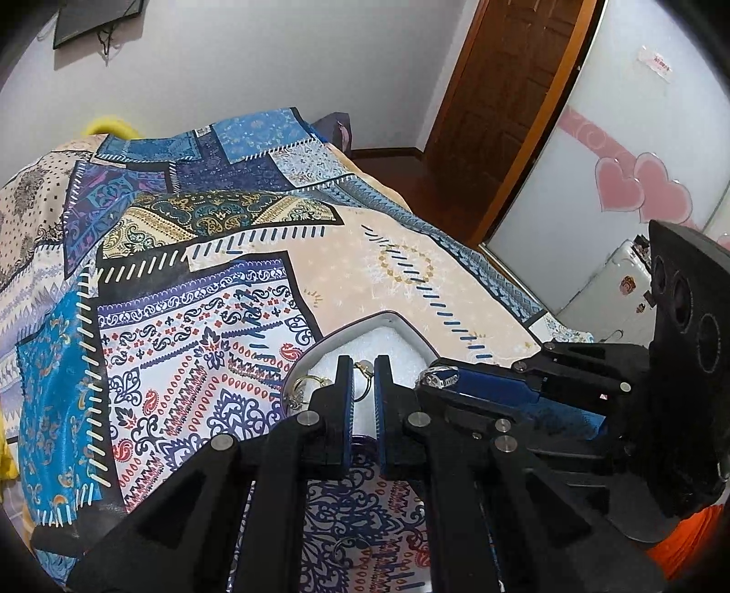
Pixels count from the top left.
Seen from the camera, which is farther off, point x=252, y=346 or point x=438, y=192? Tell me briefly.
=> Measured from the camera, the farther of point x=252, y=346 and point x=438, y=192 is point x=438, y=192.
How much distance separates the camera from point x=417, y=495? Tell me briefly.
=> Point x=417, y=495 lies at roughly 133 millimetres from the camera.
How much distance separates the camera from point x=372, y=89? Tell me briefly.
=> Point x=372, y=89 sits 1355 millimetres from the camera.
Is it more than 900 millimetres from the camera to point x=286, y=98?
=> yes
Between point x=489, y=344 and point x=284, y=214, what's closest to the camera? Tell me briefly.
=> Between point x=489, y=344 and point x=284, y=214, the one more in the foreground is point x=489, y=344.
